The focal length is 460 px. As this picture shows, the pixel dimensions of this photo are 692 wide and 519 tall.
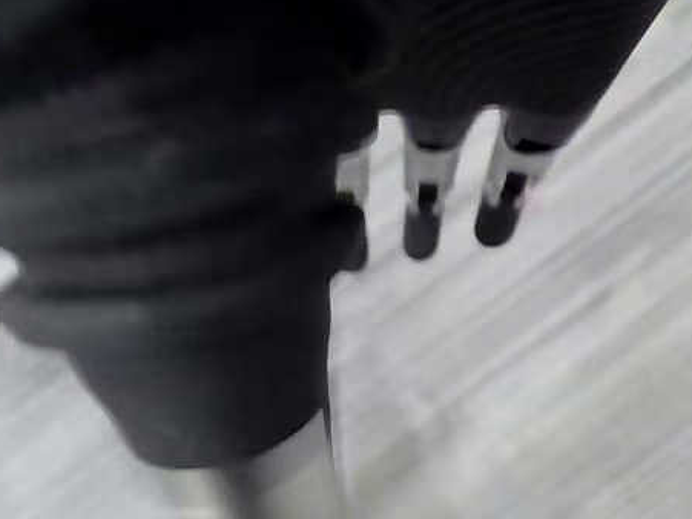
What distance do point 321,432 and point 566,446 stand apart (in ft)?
1.781

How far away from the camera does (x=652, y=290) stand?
21.83 inches

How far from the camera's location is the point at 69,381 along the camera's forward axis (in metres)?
0.701

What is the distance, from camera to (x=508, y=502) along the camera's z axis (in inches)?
19.77

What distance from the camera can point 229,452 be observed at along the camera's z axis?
6.6 centimetres

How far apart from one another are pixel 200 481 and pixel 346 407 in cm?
54.9

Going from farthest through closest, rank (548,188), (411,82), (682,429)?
(548,188) → (682,429) → (411,82)

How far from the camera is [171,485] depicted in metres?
0.067

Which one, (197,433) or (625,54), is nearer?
(197,433)

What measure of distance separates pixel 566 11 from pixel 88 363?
90mm

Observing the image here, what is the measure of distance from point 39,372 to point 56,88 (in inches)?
32.44

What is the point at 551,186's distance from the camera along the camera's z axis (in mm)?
640

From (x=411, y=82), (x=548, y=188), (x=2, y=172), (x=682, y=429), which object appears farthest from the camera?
(x=548, y=188)

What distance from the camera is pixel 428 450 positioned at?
0.545 metres

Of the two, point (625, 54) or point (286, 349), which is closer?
point (286, 349)

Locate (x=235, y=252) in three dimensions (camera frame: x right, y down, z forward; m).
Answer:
(-0.013, -0.001, 0.055)

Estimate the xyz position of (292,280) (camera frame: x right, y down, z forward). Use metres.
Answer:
(-0.007, 0.003, 0.061)

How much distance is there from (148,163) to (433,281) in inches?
23.50

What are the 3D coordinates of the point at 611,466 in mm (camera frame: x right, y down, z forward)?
(308, 239, 491)

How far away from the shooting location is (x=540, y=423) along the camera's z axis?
1.730 ft

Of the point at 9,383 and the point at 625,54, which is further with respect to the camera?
the point at 9,383

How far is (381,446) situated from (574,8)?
0.555 m

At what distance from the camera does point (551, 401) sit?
21.01 inches
